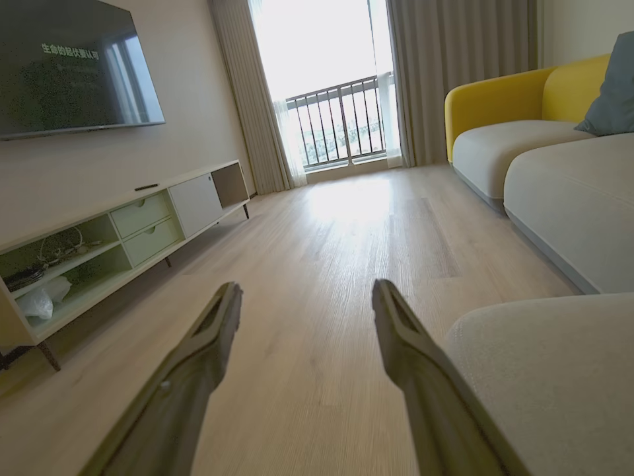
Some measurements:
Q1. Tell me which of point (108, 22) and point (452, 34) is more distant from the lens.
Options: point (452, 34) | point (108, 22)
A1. point (452, 34)

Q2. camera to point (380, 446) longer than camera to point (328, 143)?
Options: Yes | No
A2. No

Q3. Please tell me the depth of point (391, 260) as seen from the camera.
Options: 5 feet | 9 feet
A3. 5 feet

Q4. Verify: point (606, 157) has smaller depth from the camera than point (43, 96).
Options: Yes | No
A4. Yes

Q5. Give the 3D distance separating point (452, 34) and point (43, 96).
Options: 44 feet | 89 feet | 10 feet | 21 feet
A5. 10 feet

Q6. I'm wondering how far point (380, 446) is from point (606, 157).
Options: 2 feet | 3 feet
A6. 3 feet

